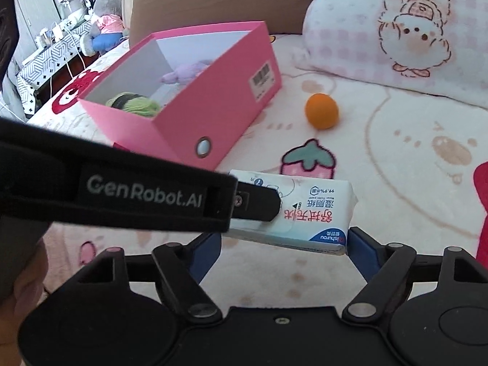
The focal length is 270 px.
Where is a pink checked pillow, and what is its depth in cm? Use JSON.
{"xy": [462, 11], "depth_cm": 24.3}
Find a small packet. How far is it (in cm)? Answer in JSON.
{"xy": [313, 218], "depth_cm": 13.2}
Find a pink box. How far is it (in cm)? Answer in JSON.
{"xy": [213, 110], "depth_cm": 29.6}
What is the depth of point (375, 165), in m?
0.270
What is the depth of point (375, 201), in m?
0.244
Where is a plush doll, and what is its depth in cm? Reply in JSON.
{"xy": [104, 36], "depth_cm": 99.8}
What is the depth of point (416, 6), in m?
0.275
